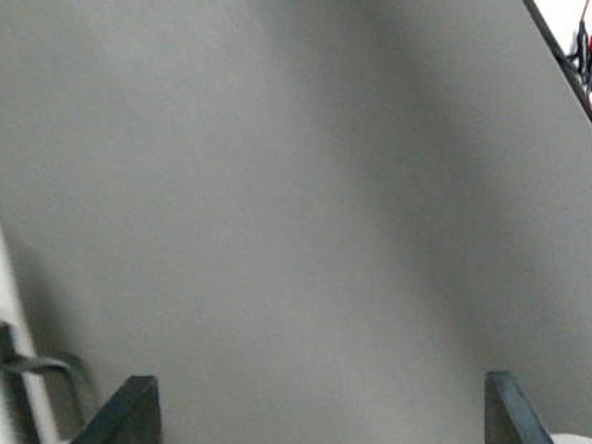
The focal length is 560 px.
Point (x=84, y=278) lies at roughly 17.3 inches from the camera.
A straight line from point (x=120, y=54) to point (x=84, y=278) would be 6.7 inches long.
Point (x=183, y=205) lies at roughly 17.4 inches from the camera.
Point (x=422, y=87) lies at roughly 17.7 inches from the camera.
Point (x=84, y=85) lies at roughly 17.0 inches from the camera.
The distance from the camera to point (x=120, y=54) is 17.0 inches.
